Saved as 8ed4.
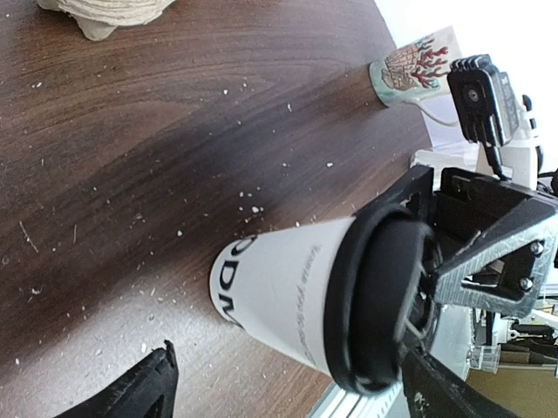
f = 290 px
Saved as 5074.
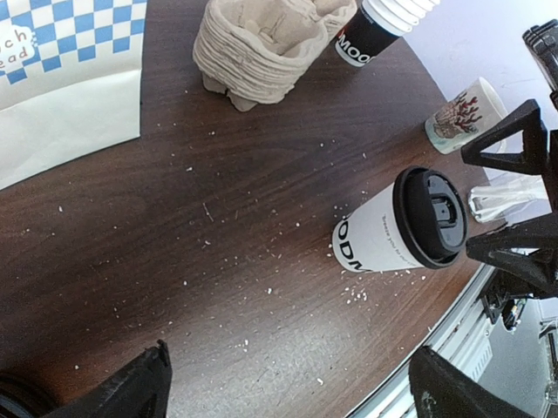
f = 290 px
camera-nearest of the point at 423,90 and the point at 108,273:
the point at 108,273
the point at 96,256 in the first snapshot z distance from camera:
13.3 cm
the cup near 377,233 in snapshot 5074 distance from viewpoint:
22.9 cm
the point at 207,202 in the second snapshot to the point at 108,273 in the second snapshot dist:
10.6 cm
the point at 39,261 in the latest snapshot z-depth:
17.2 cm
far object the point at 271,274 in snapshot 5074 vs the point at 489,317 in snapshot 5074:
the point at 489,317 in snapshot 5074
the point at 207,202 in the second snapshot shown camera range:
25.4 cm
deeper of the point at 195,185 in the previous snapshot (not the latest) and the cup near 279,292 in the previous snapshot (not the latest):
the point at 195,185 in the previous snapshot (not the latest)
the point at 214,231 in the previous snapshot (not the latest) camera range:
18.7 cm
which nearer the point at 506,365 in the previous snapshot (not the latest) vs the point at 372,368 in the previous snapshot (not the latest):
the point at 372,368 in the previous snapshot (not the latest)
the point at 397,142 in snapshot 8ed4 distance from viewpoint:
40.4 cm
